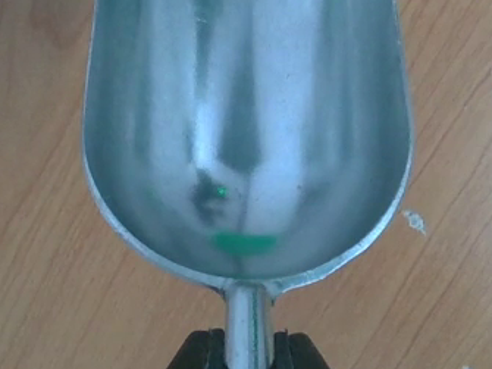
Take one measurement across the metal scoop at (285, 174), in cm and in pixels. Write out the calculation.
Actual span ≈ 5.5 cm
Edges: (87, 174), (407, 174)
Apparent span = 407 − 87 = 320 px
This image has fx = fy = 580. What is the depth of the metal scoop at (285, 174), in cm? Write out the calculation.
Depth = focal length × actual span ÷ apparent span = 580 × 5.5 ÷ 320 = 10.0 cm
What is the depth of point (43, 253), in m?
0.28
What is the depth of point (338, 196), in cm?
10.1
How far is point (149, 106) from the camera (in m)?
0.11
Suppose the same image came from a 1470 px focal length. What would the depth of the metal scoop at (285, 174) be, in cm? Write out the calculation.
Depth = focal length × actual span ÷ apparent span = 1470 × 5.5 ÷ 320 = 25.3 cm
